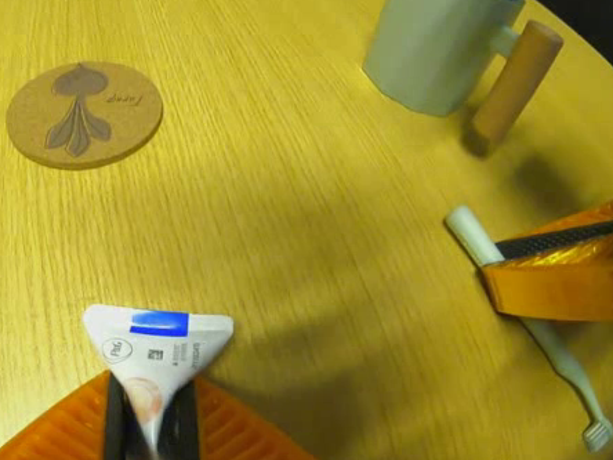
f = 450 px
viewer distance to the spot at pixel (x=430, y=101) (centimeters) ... 25
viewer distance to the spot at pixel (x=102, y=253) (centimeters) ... 16
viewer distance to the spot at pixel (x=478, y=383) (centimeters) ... 18
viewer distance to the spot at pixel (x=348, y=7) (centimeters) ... 33
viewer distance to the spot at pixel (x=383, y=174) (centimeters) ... 22
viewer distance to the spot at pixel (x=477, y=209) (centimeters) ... 23
